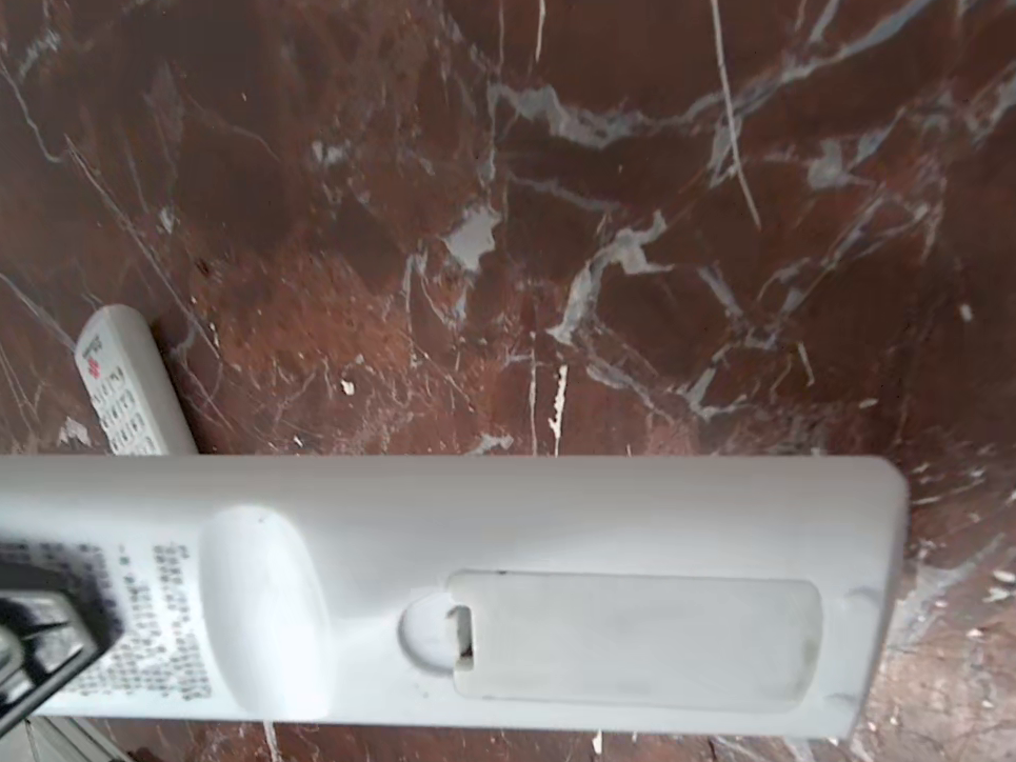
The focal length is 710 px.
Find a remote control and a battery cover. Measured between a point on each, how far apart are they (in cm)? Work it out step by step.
Remote control: pixel (414, 584), depth ≈ 11.5 cm
Battery cover: pixel (632, 639), depth ≈ 11.2 cm
Difference in the image plane ≈ 3.5 cm
Depth difference = 11.5 - 11.2 = 0.3 cm
Straight-line distance = √(difference in the image plane² + depth difference²) = √(3.5² + 0.3²) = 3.5 cm
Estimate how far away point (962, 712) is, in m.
0.153
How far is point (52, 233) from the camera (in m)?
0.376
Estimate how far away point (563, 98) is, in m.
0.174
